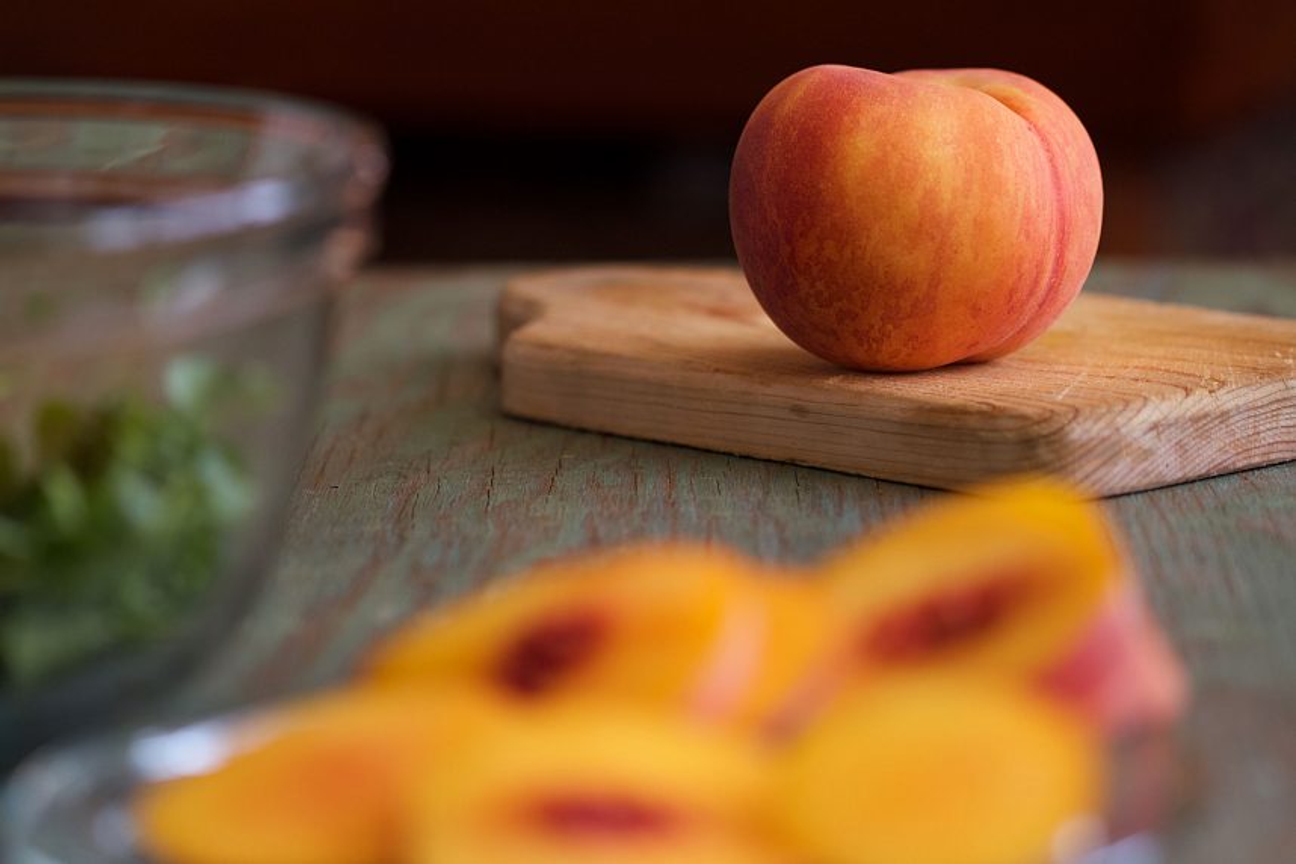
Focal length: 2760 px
1. Pixel (x=941, y=327) or the peach at (x=615, y=635): which one is nearer the camera?
The peach at (x=615, y=635)
2. Of the two, the whole peach at (x=914, y=213) and pixel (x=423, y=730), which is closest to the camera?
Pixel (x=423, y=730)
3. What is the distance between the camera and pixel (x=145, y=663)?
401mm
4. What's the distance from my viewpoint to pixel (x=635, y=606)?
374mm
5. Could you tell me how far apart the peach at (x=615, y=635) and pixel (x=941, y=327) really are?
216mm
6. How far does pixel (x=423, y=730) sit from the whole peach at (x=914, y=213)?
236mm
7. What is the direct line distance between pixel (x=145, y=663) and pixel (x=635, y=606)?
77mm
